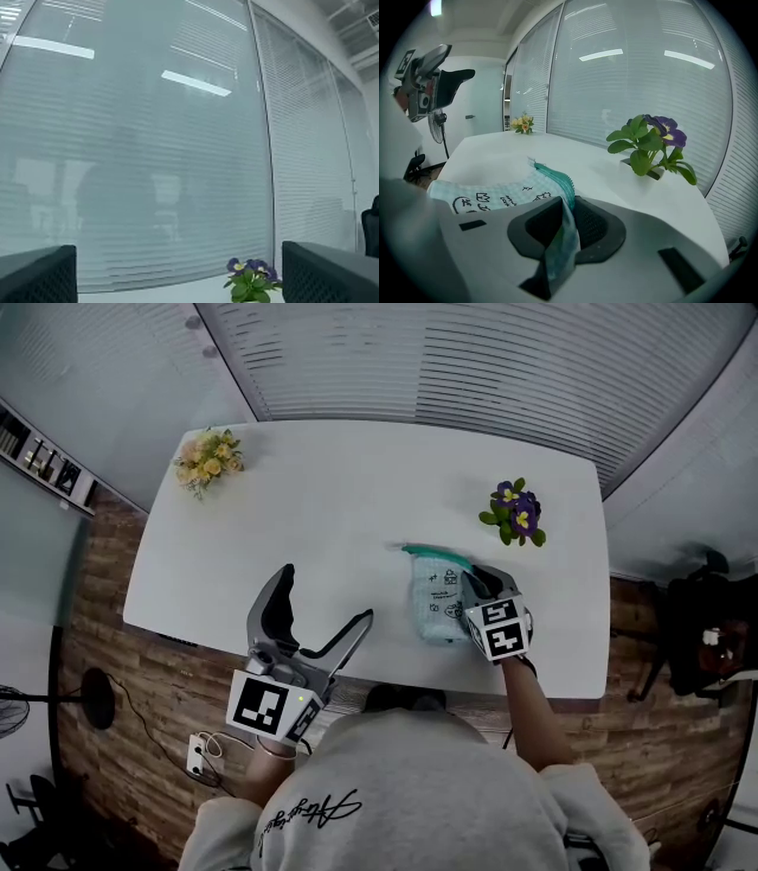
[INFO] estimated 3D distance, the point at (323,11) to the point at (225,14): 220.4 cm
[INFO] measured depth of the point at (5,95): 43.7 cm
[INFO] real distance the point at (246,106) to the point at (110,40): 63.7 cm
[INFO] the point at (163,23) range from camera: 75.5 cm
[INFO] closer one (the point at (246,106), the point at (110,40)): the point at (110,40)
